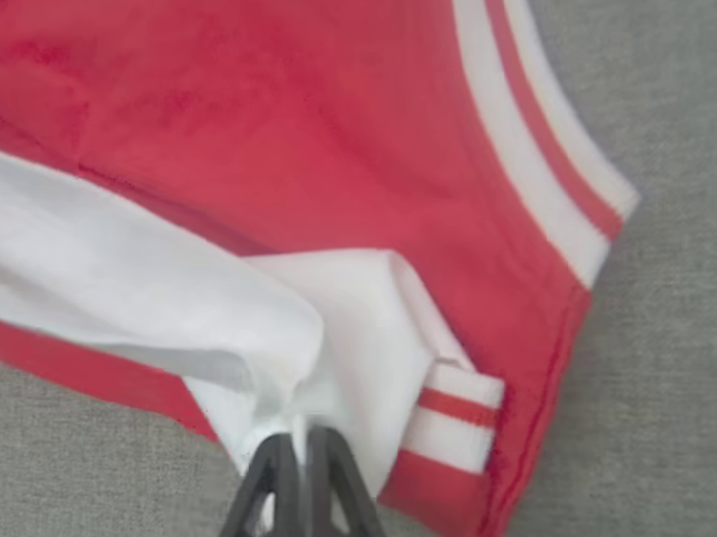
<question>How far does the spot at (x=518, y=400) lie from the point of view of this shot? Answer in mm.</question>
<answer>around 110 mm</answer>
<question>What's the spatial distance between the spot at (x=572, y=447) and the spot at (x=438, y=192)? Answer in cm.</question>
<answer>around 4.9 cm</answer>
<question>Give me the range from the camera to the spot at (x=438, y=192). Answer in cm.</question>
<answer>around 12.3 cm</answer>
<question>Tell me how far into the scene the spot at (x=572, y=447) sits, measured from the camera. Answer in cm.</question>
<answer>around 10.7 cm</answer>
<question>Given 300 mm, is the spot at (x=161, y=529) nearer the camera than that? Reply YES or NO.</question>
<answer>YES</answer>
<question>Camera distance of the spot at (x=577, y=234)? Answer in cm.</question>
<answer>around 11.3 cm</answer>
